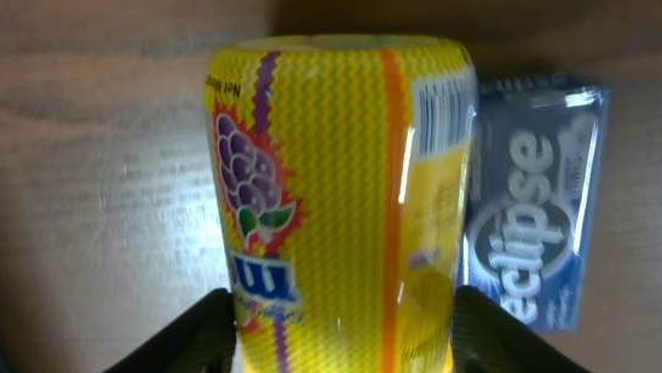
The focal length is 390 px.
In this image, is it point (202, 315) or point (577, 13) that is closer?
point (202, 315)

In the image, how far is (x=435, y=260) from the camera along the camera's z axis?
8.0cm

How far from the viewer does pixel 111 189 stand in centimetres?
13.0

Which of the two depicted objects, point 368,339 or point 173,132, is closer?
point 368,339

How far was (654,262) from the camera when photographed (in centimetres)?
13.6

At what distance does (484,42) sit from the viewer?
108 millimetres

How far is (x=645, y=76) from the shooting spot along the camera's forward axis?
0.110 meters

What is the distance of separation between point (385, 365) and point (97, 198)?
107 mm

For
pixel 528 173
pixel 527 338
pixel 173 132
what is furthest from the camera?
pixel 173 132

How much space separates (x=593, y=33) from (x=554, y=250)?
2.42 inches

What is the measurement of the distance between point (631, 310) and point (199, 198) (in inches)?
6.40

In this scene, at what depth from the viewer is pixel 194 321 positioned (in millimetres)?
77

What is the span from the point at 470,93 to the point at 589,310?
0.385ft

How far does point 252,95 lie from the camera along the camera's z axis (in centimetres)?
6.9

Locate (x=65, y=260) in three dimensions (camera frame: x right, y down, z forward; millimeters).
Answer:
(-95, 27, 142)

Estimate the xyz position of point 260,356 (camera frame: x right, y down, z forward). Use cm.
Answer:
(-1.5, 3.7, 8.6)

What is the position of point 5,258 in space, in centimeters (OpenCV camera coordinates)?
(-11.6, 2.6, 14.2)

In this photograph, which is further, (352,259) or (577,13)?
(577,13)

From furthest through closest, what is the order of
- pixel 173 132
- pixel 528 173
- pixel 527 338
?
pixel 173 132 → pixel 528 173 → pixel 527 338

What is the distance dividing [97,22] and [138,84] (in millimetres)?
19

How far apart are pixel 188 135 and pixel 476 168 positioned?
0.278 ft

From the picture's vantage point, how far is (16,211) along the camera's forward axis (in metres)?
0.134

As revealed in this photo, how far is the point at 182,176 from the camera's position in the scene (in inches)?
5.00
